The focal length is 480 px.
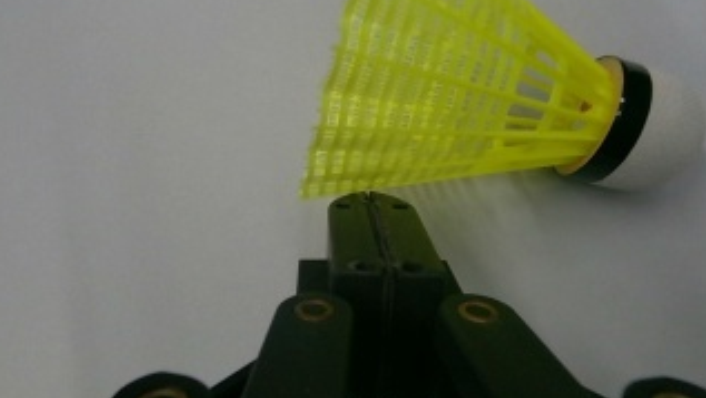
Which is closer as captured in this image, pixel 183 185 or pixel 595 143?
pixel 595 143

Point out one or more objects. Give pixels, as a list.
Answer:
- mesh skirt (437, 85)

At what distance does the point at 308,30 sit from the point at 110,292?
9.1cm

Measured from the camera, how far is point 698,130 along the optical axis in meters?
0.10

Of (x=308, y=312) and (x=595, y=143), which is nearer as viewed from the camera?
(x=308, y=312)

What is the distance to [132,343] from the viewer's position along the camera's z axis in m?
0.12

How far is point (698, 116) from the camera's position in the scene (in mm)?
99

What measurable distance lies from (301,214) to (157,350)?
0.165 ft

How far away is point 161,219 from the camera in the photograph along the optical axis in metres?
0.13

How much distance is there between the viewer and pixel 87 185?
135 millimetres

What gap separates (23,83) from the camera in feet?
0.49

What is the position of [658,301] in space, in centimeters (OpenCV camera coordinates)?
(6.4, 2.1, 10.6)

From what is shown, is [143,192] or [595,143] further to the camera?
[143,192]

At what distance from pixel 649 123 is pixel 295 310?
7.7 centimetres

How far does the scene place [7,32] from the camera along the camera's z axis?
15.6 cm

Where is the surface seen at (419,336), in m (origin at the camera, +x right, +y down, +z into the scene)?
(0.010, 0.021, 0.075)

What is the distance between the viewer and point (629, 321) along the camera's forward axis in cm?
10.5

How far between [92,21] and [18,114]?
3.8cm
